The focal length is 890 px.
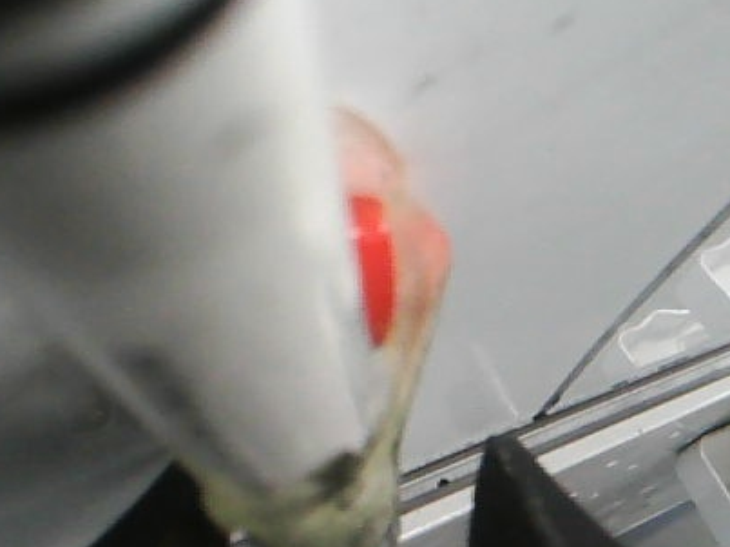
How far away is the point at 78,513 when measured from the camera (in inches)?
4.95

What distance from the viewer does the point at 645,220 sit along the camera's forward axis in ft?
0.427

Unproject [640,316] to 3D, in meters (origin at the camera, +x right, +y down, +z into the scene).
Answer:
(0.054, 0.008, 0.177)

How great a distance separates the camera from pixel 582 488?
1.422ft

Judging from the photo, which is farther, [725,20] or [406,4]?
[725,20]

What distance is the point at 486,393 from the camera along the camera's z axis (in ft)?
0.569

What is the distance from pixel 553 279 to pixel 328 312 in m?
0.065

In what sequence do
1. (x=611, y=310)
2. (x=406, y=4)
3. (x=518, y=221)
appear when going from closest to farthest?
(x=406, y=4), (x=518, y=221), (x=611, y=310)

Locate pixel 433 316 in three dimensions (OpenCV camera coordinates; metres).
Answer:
(0.008, 0.005, 0.107)

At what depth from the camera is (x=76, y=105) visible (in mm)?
60

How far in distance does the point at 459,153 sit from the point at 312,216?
0.067 ft

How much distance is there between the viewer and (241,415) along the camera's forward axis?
0.262ft

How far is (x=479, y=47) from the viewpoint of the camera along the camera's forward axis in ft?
0.243

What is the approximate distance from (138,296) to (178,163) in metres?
0.013

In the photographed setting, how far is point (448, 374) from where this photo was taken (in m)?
0.151

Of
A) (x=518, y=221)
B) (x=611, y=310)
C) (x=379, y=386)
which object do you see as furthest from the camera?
(x=611, y=310)

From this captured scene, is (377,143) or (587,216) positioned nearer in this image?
(377,143)

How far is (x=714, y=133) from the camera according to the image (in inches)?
4.49

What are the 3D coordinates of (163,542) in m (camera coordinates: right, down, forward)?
(-0.019, 0.025, 0.084)

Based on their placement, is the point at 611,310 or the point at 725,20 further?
the point at 611,310
